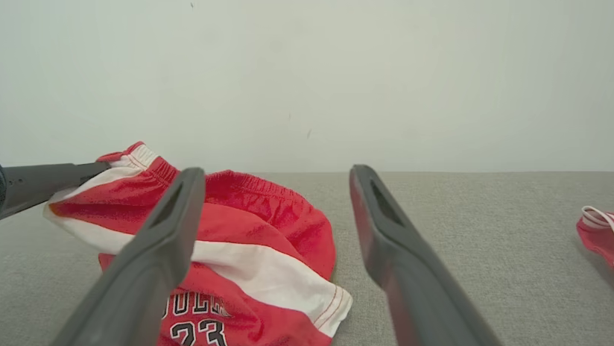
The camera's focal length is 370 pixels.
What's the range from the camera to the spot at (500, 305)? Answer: About 27.9cm.
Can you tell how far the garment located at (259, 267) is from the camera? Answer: That's 26.8cm.
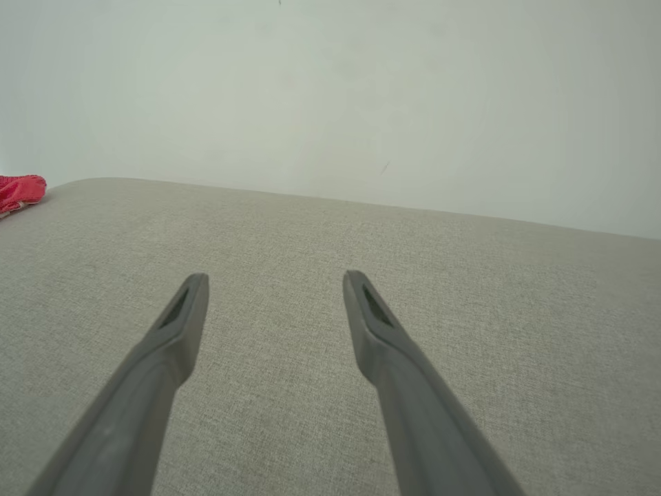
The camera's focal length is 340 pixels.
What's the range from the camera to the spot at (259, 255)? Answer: About 31.2cm.
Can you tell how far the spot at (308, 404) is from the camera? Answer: That's 19.4cm.
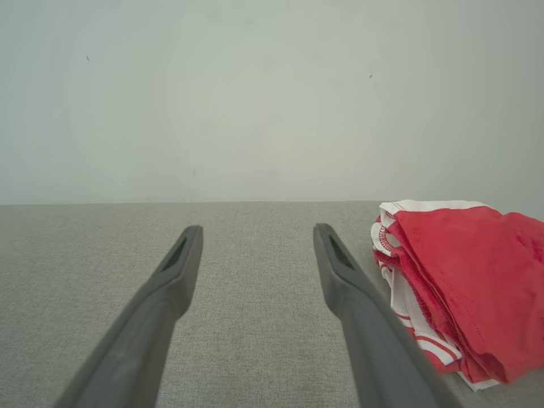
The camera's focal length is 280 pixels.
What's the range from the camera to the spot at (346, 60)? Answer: About 55.5cm.
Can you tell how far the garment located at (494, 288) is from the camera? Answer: That's 22.2cm.
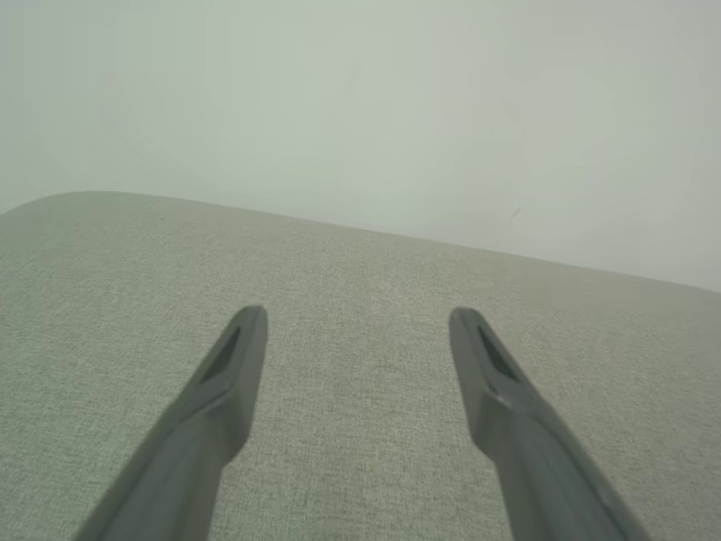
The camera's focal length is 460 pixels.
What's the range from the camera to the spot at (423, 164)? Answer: About 64.0cm.
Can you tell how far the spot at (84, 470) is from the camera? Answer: That's 19.8cm.
